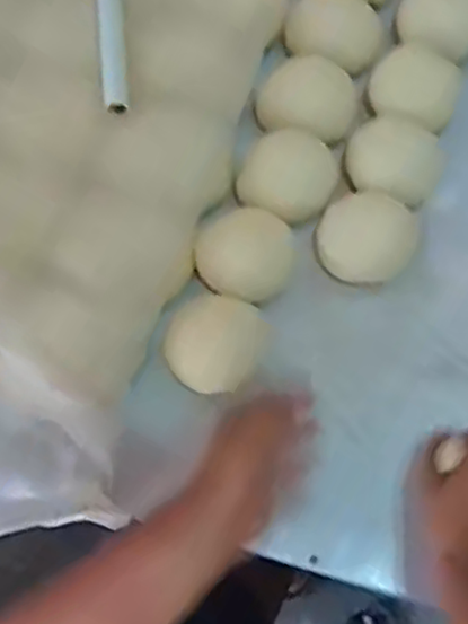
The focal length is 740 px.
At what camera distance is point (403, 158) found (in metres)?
0.681

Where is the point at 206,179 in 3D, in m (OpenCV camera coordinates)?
(-0.022, -0.122, 0.698)

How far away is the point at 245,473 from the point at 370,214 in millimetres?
305

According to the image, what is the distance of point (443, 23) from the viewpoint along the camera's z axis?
0.738m

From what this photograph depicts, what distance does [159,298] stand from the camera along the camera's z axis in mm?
687

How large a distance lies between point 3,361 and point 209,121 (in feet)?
0.908

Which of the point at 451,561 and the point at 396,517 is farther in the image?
the point at 396,517

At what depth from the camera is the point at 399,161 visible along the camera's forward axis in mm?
681

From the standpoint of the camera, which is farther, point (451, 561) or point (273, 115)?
point (273, 115)

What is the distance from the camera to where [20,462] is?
27.07 inches

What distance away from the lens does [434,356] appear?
2.111 feet

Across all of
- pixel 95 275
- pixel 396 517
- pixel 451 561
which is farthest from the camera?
pixel 95 275

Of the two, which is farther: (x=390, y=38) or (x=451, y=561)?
(x=390, y=38)

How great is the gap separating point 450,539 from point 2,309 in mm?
413

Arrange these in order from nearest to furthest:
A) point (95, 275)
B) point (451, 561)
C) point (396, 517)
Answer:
point (451, 561)
point (396, 517)
point (95, 275)

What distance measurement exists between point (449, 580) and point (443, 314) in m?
0.235

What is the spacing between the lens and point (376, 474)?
2.061 ft

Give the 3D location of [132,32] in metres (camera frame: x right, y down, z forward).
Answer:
(-0.089, -0.255, 0.702)

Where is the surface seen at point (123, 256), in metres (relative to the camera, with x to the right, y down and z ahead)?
(-0.096, -0.050, 0.690)

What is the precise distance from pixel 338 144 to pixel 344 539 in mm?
373

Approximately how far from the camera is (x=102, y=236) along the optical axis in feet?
2.265

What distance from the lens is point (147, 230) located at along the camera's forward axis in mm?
691

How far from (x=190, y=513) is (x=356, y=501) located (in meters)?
0.226
